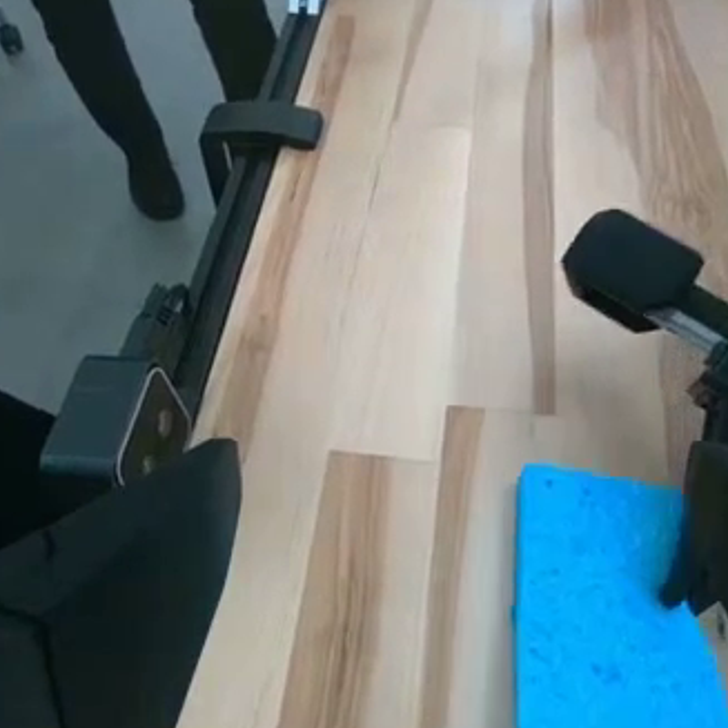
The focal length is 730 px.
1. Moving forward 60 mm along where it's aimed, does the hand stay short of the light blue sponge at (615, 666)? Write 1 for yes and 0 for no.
1
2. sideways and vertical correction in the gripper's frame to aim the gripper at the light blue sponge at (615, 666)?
Right: 61 mm and down: 125 mm
